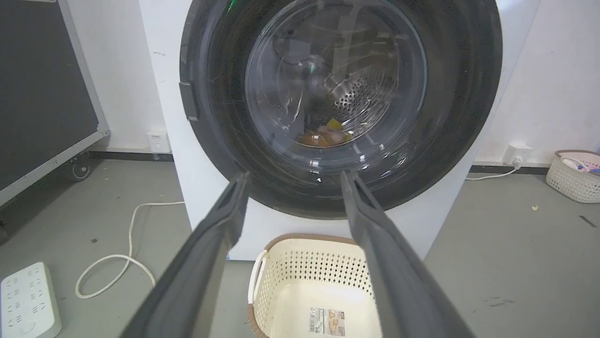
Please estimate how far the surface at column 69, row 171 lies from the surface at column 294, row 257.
40.8 inches or so.

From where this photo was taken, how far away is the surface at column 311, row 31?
About 14.5 inches from the camera.

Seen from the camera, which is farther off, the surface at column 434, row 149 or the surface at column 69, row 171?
The surface at column 69, row 171.

